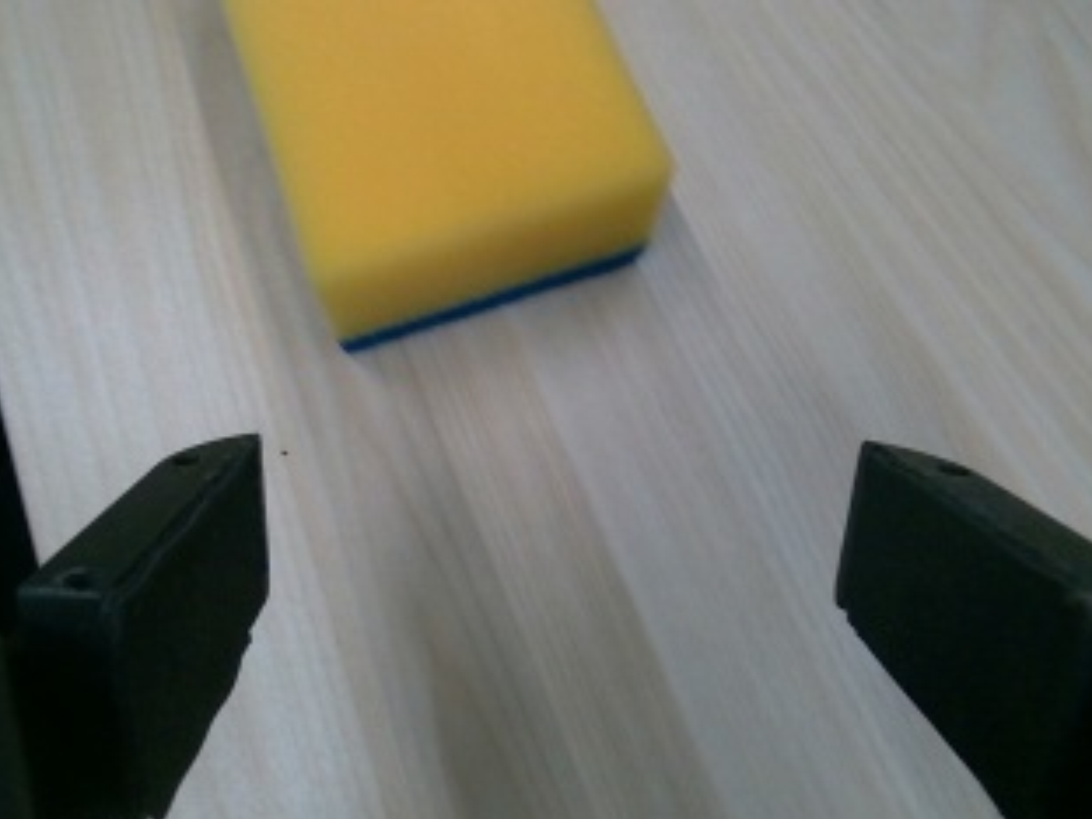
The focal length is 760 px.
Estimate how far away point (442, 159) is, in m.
0.14
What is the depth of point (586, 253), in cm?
15.5
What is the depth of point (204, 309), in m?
0.17
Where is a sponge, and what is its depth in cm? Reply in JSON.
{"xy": [470, 159], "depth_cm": 13.7}
